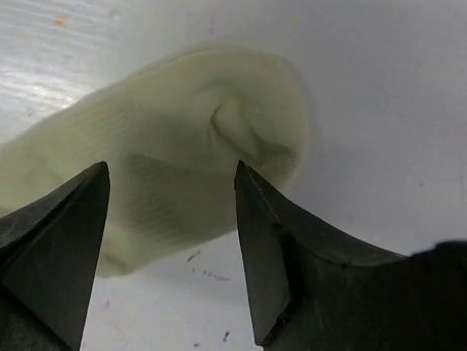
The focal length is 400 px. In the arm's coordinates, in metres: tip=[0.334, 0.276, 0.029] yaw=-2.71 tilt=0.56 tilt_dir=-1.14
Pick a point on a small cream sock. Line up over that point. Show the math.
Small cream sock: at (173, 127)
Spot straight below the gripper: (172, 157)
Offset right in the picture ~ 0.000 m
Offset up in the picture ~ 0.013 m
Picture right, in the arm's axes = (cos(yaw), sin(yaw)) = (cos(-2.71), sin(-2.71)) = (-0.908, -0.418)
Picture up, in the arm's axes = (-sin(yaw), cos(yaw)) = (0.418, -0.908)
Move = offset right * picture right + offset up * picture up = 0.000 * (-0.908, -0.418) + 0.013 * (0.418, -0.908) = (0.005, -0.012) m
New position = tip + move = (0.334, 0.276) + (0.005, -0.012) = (0.339, 0.264) m
Length of the move = sqrt(0.005**2 + (-0.012)**2) = 0.013 m
Lined up to begin with (within 0.02 m)? 0.013 < 0.02, so yes
